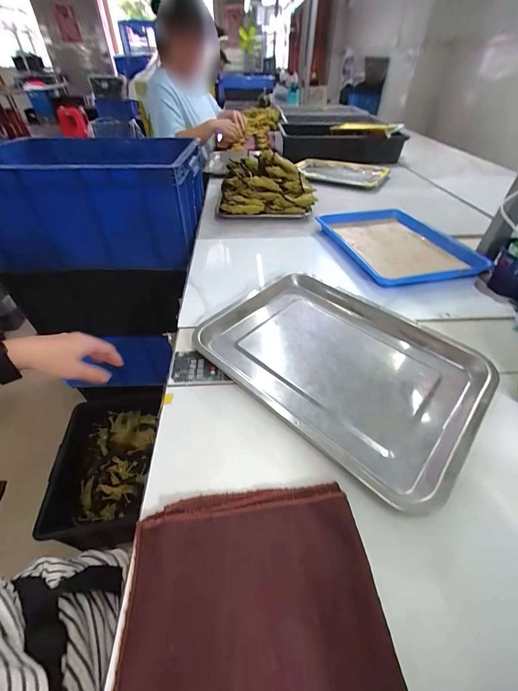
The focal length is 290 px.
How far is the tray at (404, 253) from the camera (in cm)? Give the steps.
Endpoints: (317, 218), (490, 267)
Actual size: about 41.7 cm
Size in pixels = sqrt((490 - 317)^2 + (267 - 218)^2) = 180 px
Distance = focal length * actual size / size in pixels = 290 * 41.7 / 180 = 67.2 cm
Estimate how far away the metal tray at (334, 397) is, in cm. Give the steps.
Endpoints: (197, 327), (468, 454)
Actual size: about 42.2 cm
Size in pixels = sqrt((468 - 197)^2 + (454 - 327)^2) = 299 px
Distance = focal length * actual size / size in pixels = 290 * 42.2 / 299 = 40.9 cm
